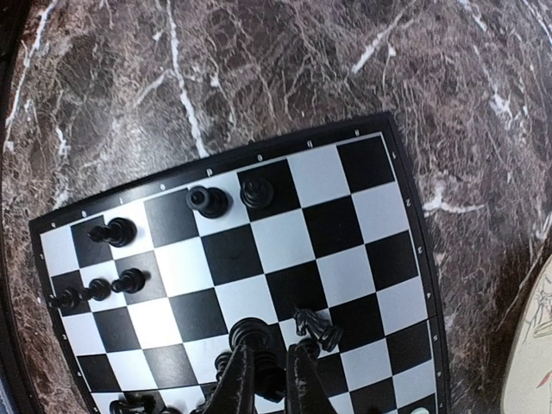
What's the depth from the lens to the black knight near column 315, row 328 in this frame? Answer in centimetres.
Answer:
~16.1 cm
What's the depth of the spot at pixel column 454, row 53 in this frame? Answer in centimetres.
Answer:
~19.6 cm
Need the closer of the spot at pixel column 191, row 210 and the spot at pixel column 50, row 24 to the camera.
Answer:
the spot at pixel column 191, row 210
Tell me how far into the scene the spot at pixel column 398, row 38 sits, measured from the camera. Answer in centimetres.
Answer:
~19.8 cm
